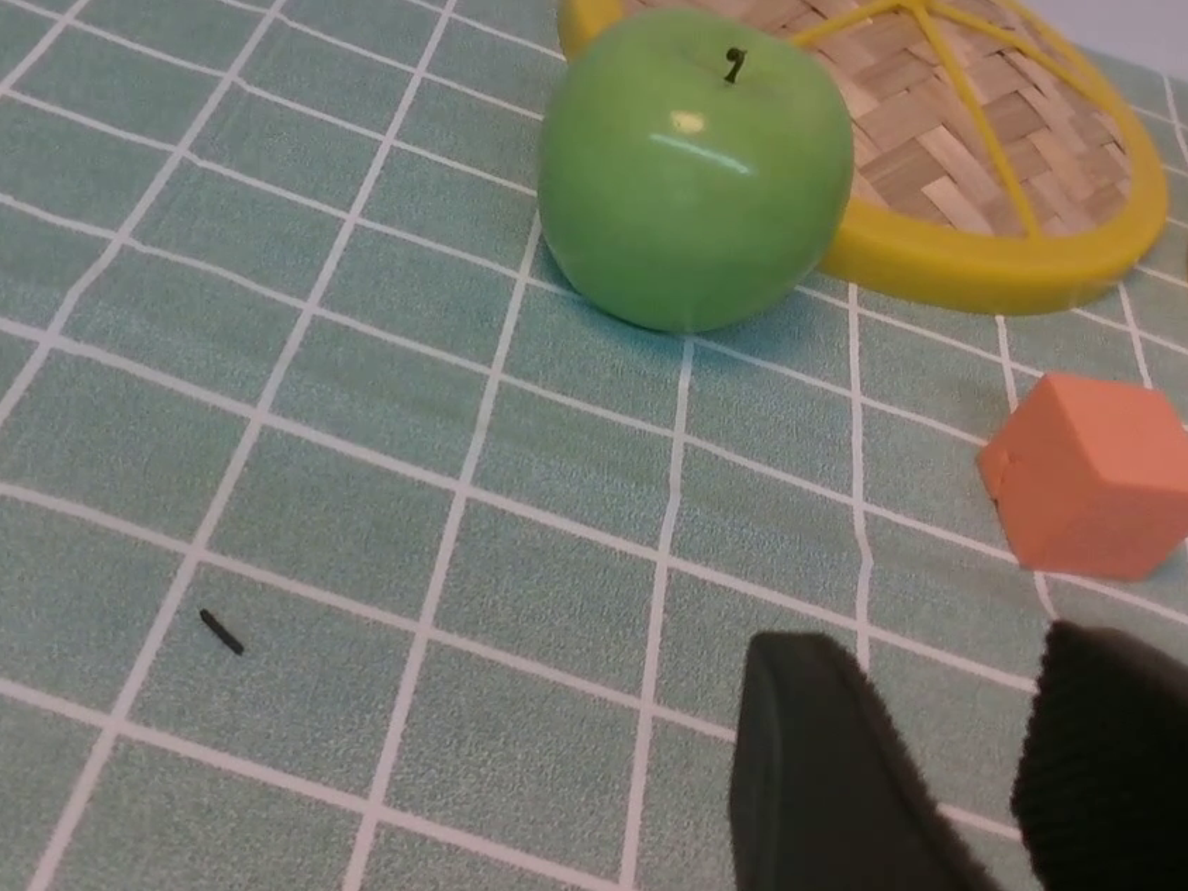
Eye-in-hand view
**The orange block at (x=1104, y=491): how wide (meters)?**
The orange block at (x=1104, y=491): about 0.053 m.

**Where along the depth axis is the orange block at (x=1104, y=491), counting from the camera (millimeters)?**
293 mm or so.

